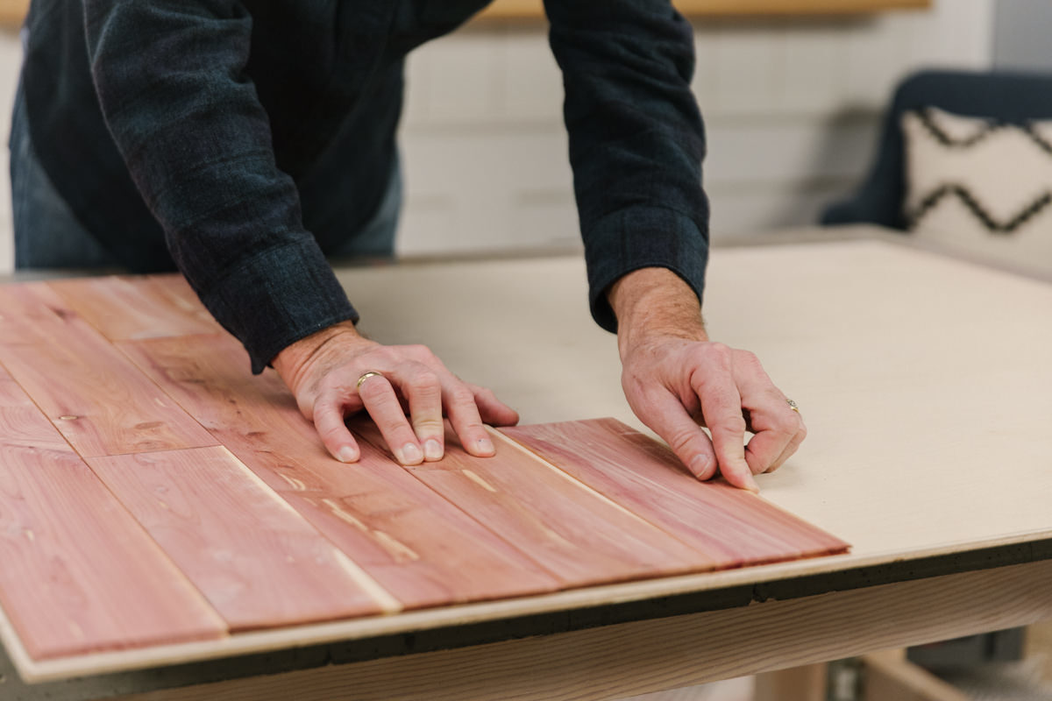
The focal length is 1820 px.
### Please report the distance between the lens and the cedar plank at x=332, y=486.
1195 millimeters

